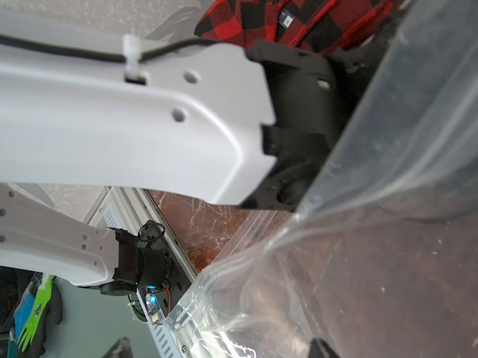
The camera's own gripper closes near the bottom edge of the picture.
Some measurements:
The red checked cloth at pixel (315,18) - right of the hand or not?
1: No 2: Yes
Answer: 2
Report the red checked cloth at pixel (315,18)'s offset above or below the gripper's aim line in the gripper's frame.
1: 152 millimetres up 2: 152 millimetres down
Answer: 1
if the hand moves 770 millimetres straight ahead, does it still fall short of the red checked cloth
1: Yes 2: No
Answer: 2
